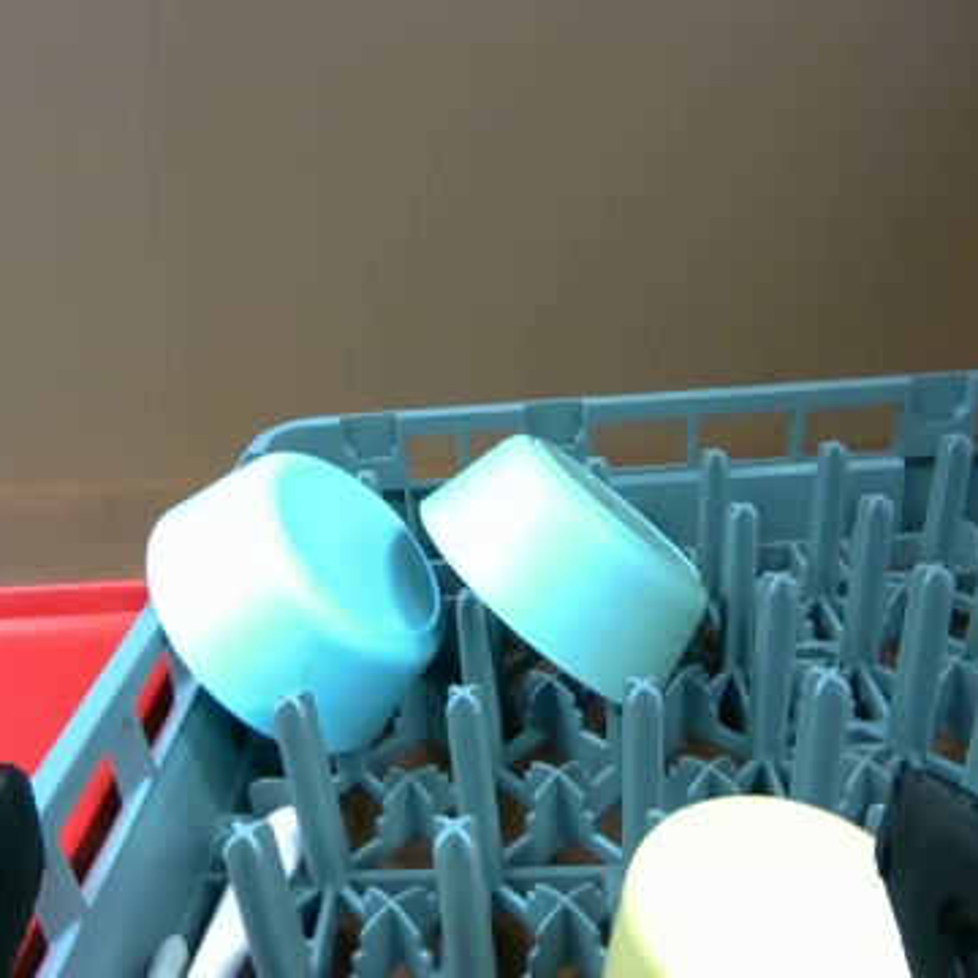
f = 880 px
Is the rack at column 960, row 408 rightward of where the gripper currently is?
Yes

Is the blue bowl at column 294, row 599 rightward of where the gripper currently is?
No

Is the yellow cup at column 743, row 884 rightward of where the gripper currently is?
Yes

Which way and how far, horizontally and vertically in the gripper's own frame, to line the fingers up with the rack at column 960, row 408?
Right by 0.243 metres, down by 0.073 metres

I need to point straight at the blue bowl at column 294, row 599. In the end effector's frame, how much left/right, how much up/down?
Left by 0.057 metres, down by 0.086 metres

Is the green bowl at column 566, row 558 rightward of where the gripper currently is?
Yes

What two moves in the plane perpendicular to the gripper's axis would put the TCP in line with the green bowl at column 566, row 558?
Right by 0.034 metres, down by 0.076 metres

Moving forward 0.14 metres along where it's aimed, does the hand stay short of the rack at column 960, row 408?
Yes

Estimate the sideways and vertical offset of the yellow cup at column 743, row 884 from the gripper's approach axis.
Right by 0.053 metres, down by 0.066 metres

